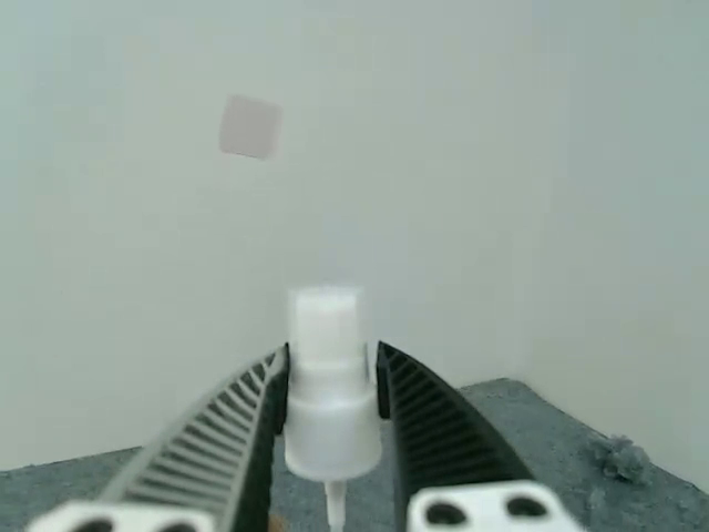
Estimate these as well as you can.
How much distance separates the camera from the spot at pixel column 441, row 451 in metres? Just the number.
Answer:
0.092
Estimate the distance between the camera and the spot at pixel column 312, row 91. [metres] Just the number.
Answer:
0.561
farther from camera: the spot at pixel column 523, row 51 than the spot at pixel column 6, row 484?
Answer:
Yes.
Which lies at a shorter distance from the camera: the spot at pixel column 542, row 392 or the spot at pixel column 60, row 276?
Answer:
spot at pixel column 60, row 276
Now find how far the spot at pixel column 523, row 51 is from the spot at pixel column 6, row 484. [metres] Just the number.
Answer:
0.824
depth of the spot at pixel column 75, row 29
[metres] Just the number.
Answer:
0.428
